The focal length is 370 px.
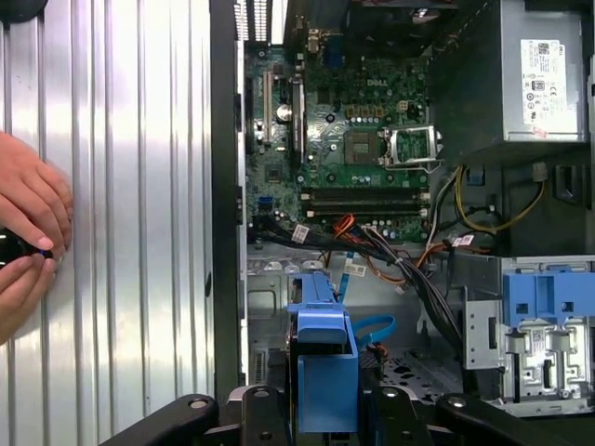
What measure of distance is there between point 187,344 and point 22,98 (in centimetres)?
36.4

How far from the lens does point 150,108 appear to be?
46.0 centimetres

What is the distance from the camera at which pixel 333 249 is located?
0.40m

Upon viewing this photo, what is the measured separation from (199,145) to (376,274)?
0.27 m

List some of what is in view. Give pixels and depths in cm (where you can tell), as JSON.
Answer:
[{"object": "loose blue wire", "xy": [374, 328]}, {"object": "blue carrier", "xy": [321, 365], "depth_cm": 12.6}]

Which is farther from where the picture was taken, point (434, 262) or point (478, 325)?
point (434, 262)

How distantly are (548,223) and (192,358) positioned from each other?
0.44 m

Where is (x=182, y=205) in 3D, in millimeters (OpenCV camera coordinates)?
(-141, -26, 462)

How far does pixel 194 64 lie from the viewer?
466 millimetres

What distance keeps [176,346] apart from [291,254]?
185 mm

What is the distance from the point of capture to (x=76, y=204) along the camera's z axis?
1.483 feet

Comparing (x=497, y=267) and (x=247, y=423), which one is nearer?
(x=247, y=423)

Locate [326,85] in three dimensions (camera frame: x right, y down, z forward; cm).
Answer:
(3.9, -17.7, 45.8)

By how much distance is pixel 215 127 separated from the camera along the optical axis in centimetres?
29.2

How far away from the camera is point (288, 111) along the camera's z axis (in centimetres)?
44.5

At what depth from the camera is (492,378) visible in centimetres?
33.4

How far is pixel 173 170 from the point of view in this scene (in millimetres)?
462

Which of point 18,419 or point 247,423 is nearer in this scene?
point 247,423
